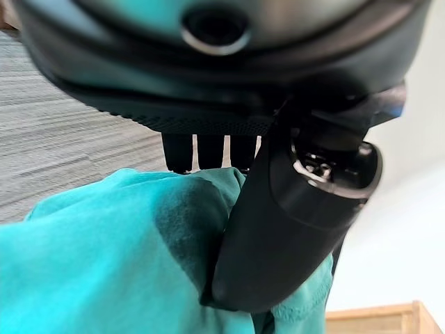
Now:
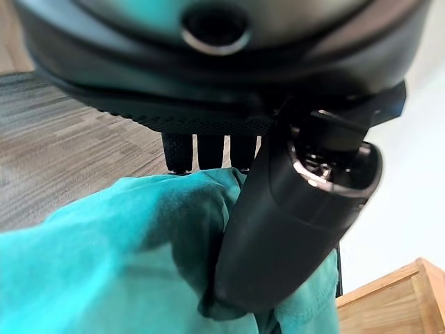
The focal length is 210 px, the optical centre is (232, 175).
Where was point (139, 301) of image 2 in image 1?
moved
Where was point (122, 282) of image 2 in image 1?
moved
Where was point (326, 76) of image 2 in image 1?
on the gripper
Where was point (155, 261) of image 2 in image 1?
moved
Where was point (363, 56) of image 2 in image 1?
on the gripper
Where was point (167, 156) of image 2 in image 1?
on the gripper
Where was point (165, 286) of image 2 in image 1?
moved
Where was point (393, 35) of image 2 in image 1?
on the gripper
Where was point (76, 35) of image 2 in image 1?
on the gripper
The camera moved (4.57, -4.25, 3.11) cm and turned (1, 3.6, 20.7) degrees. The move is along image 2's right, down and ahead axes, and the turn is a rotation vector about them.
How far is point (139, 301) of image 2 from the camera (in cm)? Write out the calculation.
Match in image 1: it moved, so can't triangulate
Depth ~ 7.1 cm
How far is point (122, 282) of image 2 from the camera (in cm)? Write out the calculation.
Match in image 1: it moved, so can't triangulate
Depth ~ 7.2 cm
